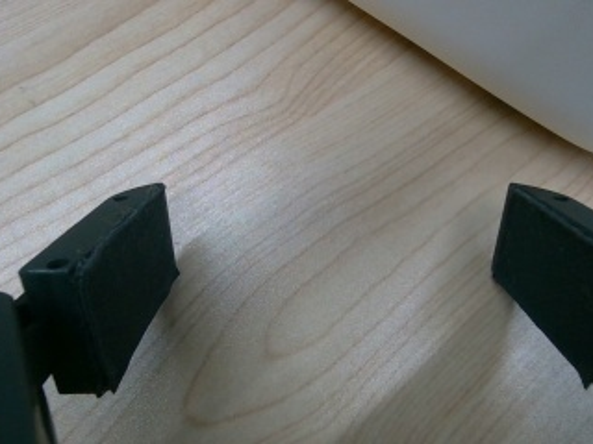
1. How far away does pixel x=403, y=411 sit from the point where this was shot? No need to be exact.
10 centimeters
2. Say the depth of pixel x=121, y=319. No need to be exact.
8 centimeters
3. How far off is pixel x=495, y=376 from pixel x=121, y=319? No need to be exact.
9 centimeters
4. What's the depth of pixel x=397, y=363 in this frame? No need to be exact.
10 centimeters
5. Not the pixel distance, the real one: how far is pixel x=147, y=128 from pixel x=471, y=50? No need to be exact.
10 centimeters
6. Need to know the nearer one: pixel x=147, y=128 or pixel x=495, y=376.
pixel x=495, y=376
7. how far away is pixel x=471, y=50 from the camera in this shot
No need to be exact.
11 centimeters
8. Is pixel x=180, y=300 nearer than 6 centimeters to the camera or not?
no
